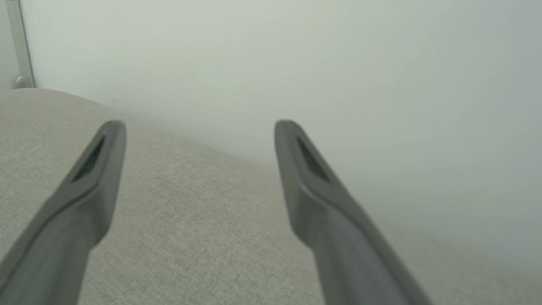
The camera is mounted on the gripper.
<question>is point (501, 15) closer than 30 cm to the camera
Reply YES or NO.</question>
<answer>NO</answer>
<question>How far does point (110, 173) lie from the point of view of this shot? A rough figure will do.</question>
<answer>8 cm</answer>
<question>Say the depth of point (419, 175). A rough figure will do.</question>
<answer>53 cm</answer>
